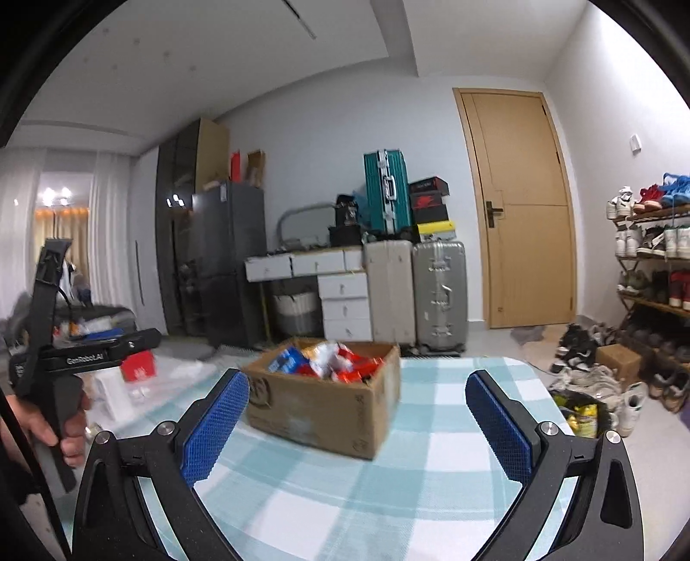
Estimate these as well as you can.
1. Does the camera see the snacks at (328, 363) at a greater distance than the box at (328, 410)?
yes
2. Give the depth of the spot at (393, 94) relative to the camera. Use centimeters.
195.8 cm
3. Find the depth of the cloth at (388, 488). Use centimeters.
23.0 cm
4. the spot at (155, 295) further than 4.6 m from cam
no
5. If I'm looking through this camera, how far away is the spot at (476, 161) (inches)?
75.6 in
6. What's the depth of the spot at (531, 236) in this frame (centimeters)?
191.5 cm
